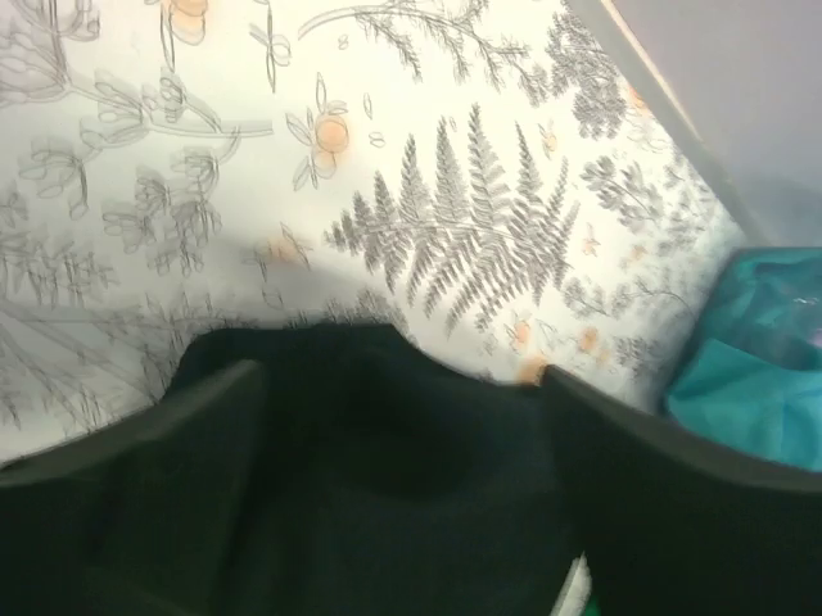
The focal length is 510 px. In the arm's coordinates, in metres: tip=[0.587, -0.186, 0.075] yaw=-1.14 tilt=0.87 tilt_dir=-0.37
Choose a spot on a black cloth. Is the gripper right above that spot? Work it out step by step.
Black cloth: pixel (343, 475)
Where the gripper would land: (305, 326)
Error right in the image ≈ 0.011 m
Error up in the image ≈ -0.068 m
Image right, in the arm's axes = (cos(yaw), sin(yaw)) = (cos(-1.14), sin(-1.14)) = (0.418, -0.909)
Image up, in the arm's axes = (-sin(yaw), cos(yaw)) = (0.909, 0.418)
Move = error right * image right + error up * image up = 0.011 * (0.418, -0.909) + (-0.068) * (0.909, 0.418) = (-0.057, -0.038) m
Goal = tip + move = (0.587, -0.186) + (-0.057, -0.038) = (0.530, -0.224) m
Distance to move = sqrt((-0.057)^2 + (-0.038)^2) = 0.069 m
Lined up (within 0.02 m)? 0.069 >= 0.02, so no
